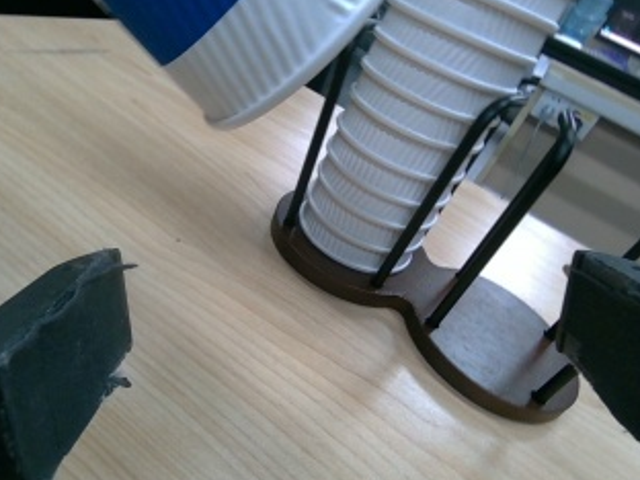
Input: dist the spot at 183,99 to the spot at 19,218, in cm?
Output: about 21.0 centimetres
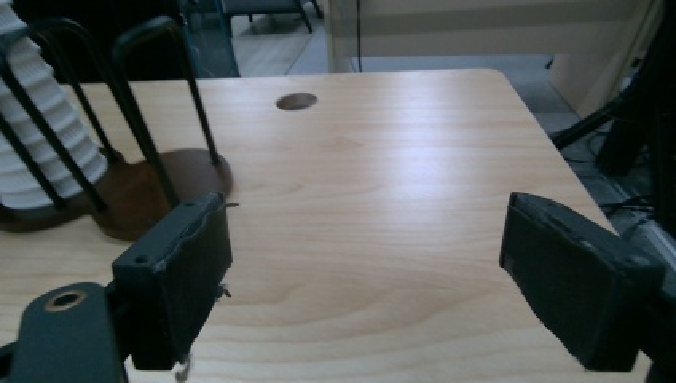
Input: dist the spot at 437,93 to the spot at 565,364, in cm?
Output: about 30.5 centimetres
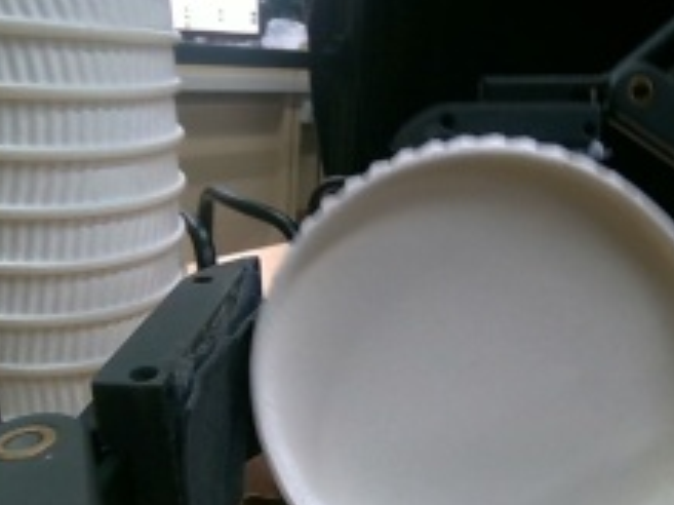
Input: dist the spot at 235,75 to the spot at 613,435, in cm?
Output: about 181.1 centimetres
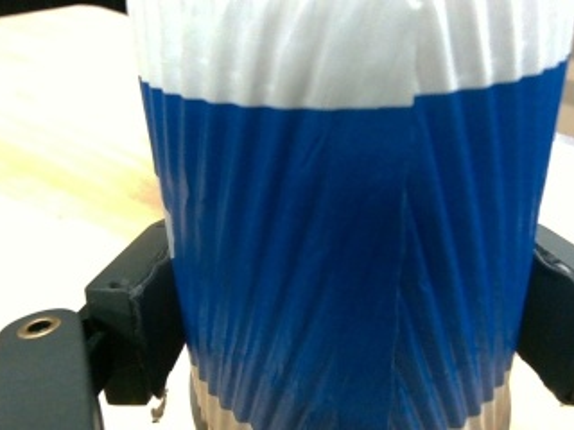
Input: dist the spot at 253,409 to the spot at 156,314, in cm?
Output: about 2.4 centimetres
